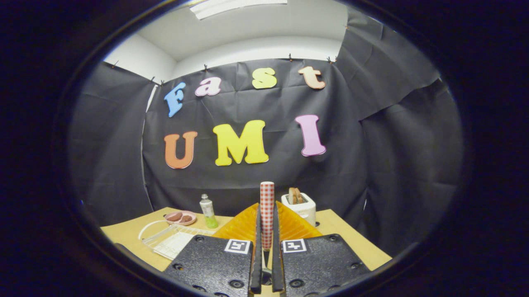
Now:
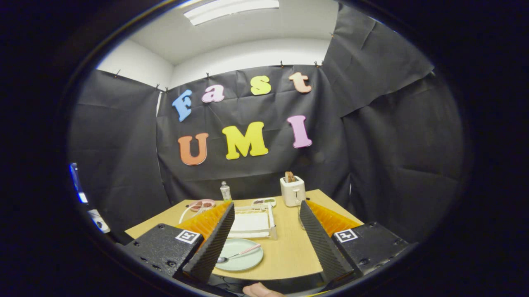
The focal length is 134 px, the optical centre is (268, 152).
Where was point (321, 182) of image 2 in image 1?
[333, 200]
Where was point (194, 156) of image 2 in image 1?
[179, 158]
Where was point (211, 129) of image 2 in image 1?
[201, 127]
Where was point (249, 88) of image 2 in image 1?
[250, 80]
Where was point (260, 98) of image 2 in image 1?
[263, 93]
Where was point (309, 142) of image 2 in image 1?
[322, 150]
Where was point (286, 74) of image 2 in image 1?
[295, 68]
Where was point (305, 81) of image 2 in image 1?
[317, 76]
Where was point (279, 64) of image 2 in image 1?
[287, 57]
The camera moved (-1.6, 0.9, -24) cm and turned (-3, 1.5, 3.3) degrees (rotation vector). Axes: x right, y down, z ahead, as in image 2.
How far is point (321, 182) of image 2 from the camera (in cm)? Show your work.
Same point in image 1: (333, 200)
Lens distortion: too large to triangulate
Depth ≈ 101.2 cm
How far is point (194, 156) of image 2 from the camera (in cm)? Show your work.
Same point in image 1: (179, 158)
Lens distortion: too large to triangulate
Depth ≈ 100.2 cm
